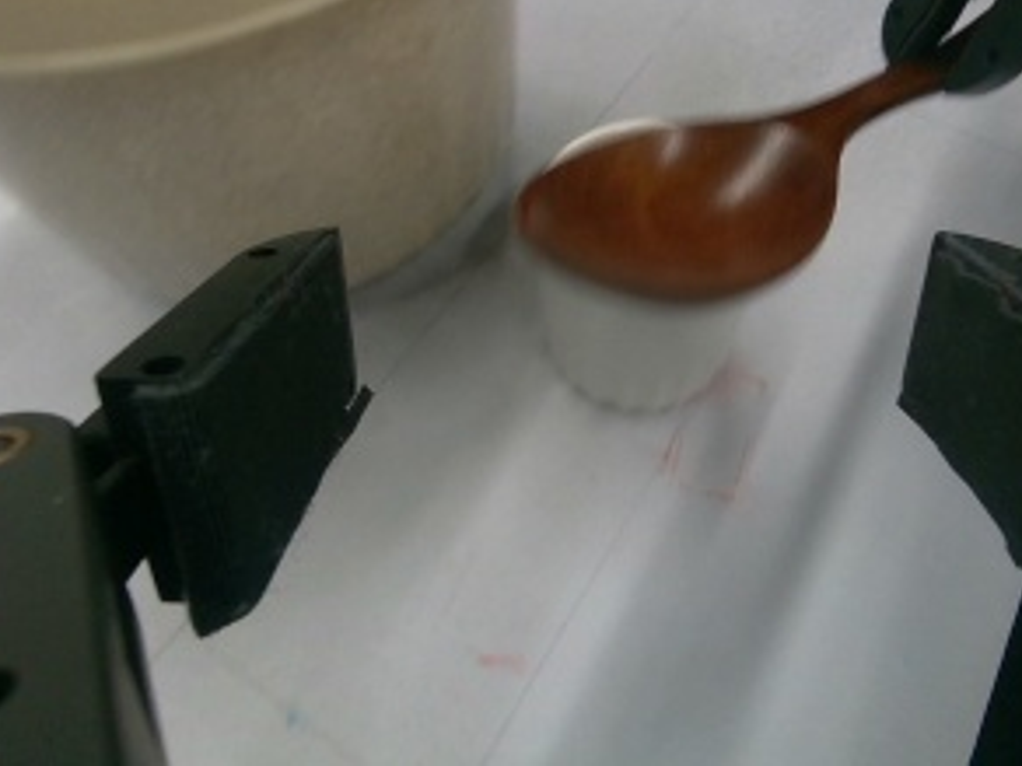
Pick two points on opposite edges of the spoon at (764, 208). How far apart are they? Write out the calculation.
Real span ≈ 4.0 cm
Endpoints: (738, 119), (783, 270)
Apparent span = √((783 − 738)² + (270 − 119)²) = 158 px
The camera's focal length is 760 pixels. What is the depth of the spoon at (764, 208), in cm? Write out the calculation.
Distance from the camera = focal length × real span / apparent span = 760 × 4.0 / 158 = 19.2 cm
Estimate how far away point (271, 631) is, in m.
0.213
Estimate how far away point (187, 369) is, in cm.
7.1
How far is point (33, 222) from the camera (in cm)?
28.4
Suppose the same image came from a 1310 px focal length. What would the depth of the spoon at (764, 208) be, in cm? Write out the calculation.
Distance from the camera = focal length × real span / apparent span = 1310 × 4.0 / 158 = 33.2 cm
